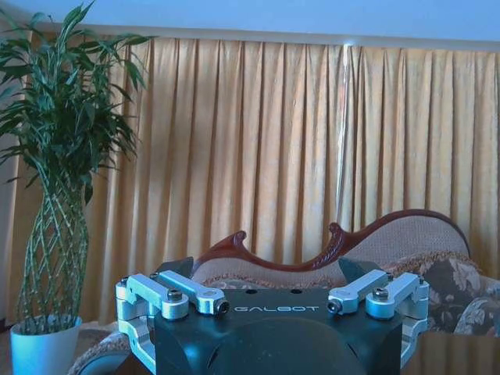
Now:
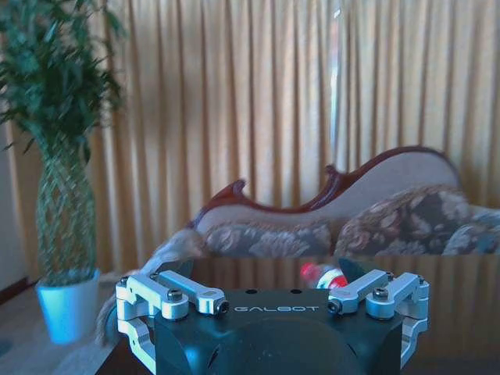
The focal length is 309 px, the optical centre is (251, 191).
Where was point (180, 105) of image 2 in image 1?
[188, 154]
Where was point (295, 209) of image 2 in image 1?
[296, 267]
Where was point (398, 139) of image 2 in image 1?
[404, 202]
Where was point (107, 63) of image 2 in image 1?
[122, 108]
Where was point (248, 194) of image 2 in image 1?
[248, 247]
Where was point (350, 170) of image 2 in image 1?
[354, 230]
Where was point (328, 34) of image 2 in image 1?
[336, 98]
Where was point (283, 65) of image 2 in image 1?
[292, 122]
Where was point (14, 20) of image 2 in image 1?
[41, 65]
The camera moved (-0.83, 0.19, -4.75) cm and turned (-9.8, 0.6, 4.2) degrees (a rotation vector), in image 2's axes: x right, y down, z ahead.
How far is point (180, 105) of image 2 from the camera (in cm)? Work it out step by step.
Match in image 1: (188, 154)
Lens distortion: small
Without the rotation = (188, 154) rotated by (9.8, -0.6, -4.2) degrees = (178, 104)
Shift in x = 178 - 180 = -2 px, too small to triangulate
Estimated depth: about 237.0 cm
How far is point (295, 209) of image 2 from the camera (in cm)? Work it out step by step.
Match in image 1: (296, 267)
Lens distortion: small
Without the rotation = (296, 267) rotated by (9.8, -0.6, -4.2) degrees = (295, 209)
Shift in x = 295 - 295 = 0 px, too small to triangulate
Estimated depth: about 192.6 cm
